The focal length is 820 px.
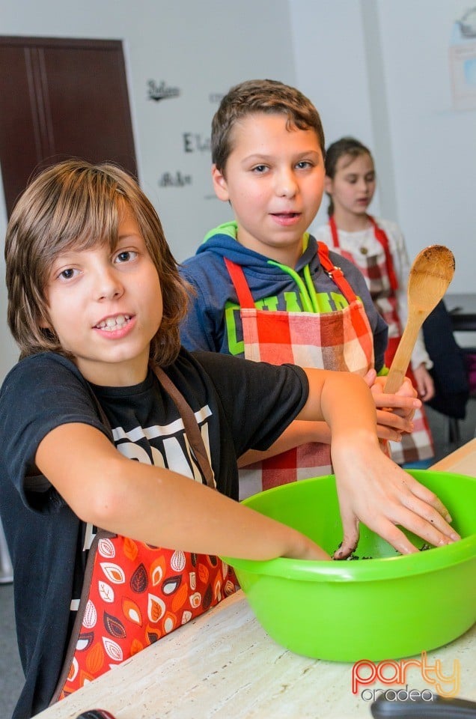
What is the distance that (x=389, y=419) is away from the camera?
1.12 meters

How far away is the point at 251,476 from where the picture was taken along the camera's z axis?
1.21m

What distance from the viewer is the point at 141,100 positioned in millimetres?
3852

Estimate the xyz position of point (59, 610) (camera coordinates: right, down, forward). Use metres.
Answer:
(-0.18, 0.25, 0.82)

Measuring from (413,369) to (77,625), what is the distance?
1845mm

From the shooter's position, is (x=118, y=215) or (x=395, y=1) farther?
(x=395, y=1)

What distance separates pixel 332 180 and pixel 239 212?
1600 millimetres

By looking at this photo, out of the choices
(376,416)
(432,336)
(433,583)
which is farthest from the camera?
(432,336)

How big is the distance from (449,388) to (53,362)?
2187mm

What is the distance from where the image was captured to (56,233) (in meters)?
0.82

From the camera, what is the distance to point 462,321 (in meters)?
3.00

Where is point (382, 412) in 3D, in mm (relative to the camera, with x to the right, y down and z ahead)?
(197, 72, 1117)

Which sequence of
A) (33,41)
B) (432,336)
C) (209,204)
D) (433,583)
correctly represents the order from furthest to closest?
(209,204)
(33,41)
(432,336)
(433,583)

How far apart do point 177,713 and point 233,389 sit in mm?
443

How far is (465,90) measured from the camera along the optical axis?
13.2 feet

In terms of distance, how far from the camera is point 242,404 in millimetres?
1022

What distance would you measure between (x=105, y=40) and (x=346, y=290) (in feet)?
9.36

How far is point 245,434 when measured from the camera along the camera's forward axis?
3.42ft

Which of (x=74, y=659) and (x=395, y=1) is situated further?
(x=395, y=1)

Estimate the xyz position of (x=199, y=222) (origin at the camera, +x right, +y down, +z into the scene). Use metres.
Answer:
(-0.19, -0.69, 4.08)

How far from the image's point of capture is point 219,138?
1.29m

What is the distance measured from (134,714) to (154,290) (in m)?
0.41

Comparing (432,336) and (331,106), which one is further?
(331,106)
